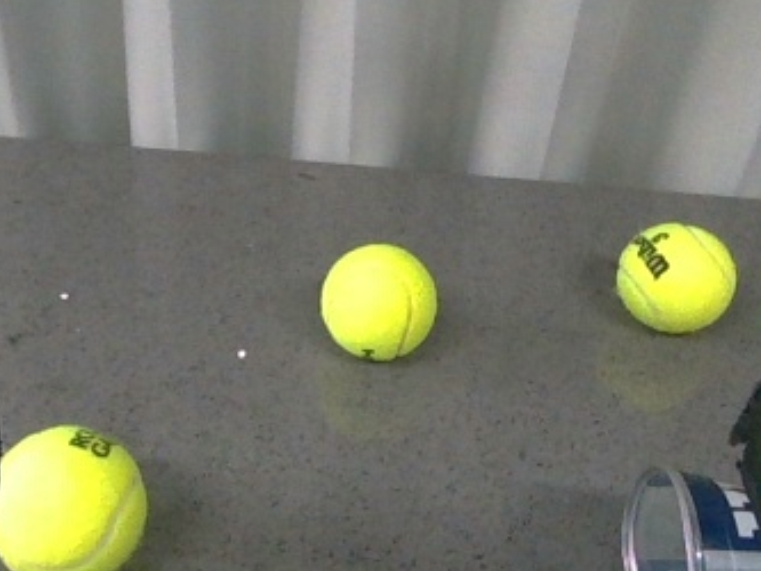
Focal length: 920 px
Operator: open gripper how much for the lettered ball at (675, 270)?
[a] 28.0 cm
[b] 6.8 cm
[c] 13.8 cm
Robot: [b] 6.8 cm
